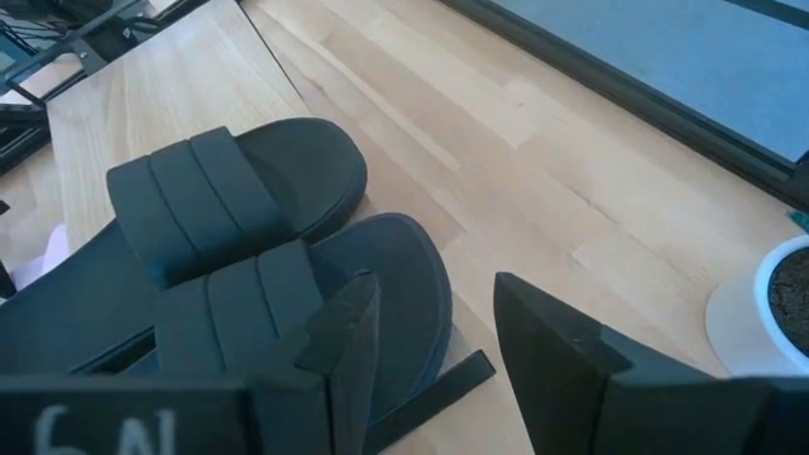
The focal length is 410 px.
> Need the vertical delta between the gripper's pointing axis and the white pot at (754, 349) in tool coordinates.
down 4.1 inches
> Is the white pot beyond where the jaws end up after a 6.4 inches advance along their pointing direction? Return a boolean.
false
> In the wrist view, how should the gripper be shifted to sit in line with the textured footbed at (80, 311)?
left 7.7 inches, down 2.8 inches
> find the forward offset of the textured footbed at (80, 311) from the fingertips along the approach axis
approximately 4.2 inches
> The white pot - right of the hand or not? Return a boolean.
true
